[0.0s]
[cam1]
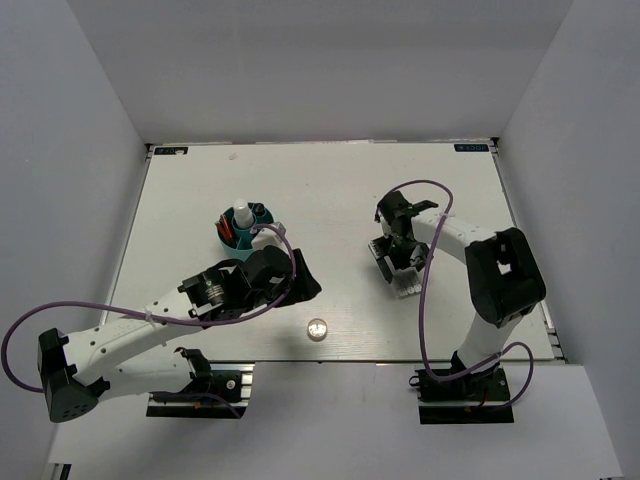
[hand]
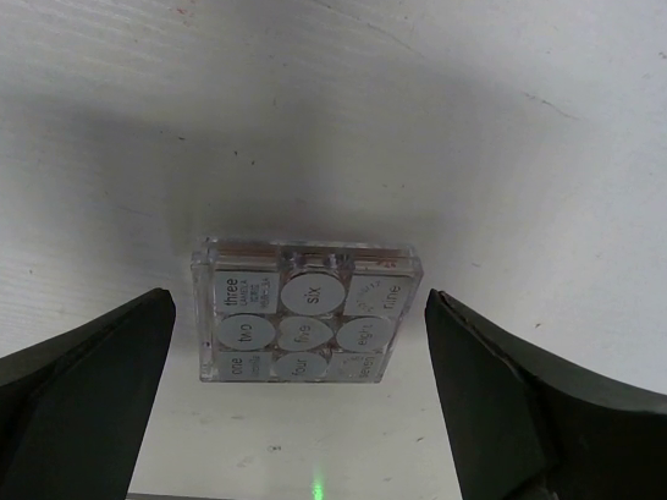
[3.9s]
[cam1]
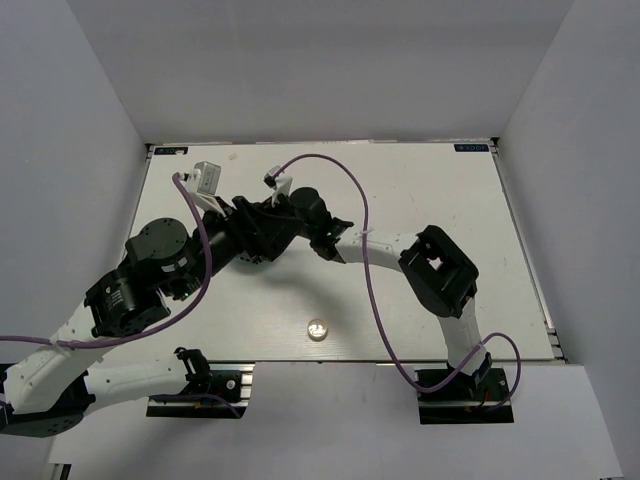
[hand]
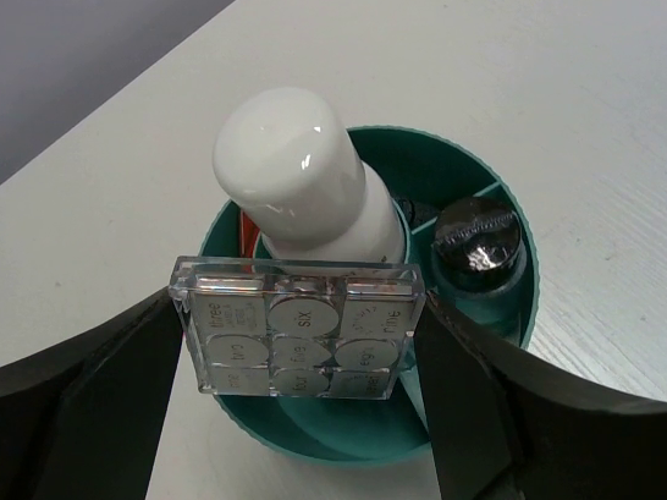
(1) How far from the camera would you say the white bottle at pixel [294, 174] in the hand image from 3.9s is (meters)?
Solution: 0.113
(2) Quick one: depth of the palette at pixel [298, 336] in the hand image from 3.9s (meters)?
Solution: 0.144
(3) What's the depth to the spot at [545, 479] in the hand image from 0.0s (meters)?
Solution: 0.075
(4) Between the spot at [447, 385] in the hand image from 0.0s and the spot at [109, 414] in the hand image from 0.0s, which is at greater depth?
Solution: spot at [447, 385] in the hand image from 0.0s
